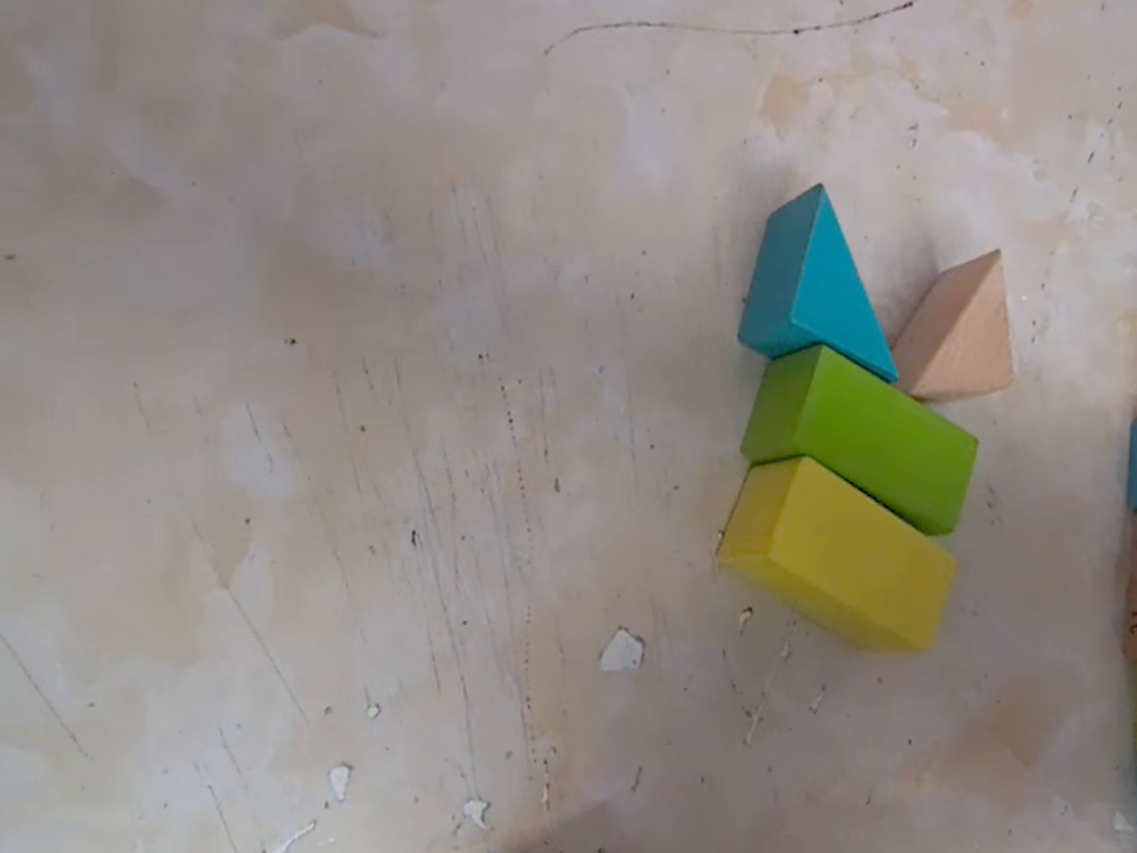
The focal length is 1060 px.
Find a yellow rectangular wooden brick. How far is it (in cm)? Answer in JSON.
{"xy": [809, 539], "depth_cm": 29.0}
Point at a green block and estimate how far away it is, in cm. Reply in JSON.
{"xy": [841, 420], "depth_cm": 29.6}
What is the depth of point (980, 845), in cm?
34.3
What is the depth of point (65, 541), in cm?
23.8
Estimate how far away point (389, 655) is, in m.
0.268
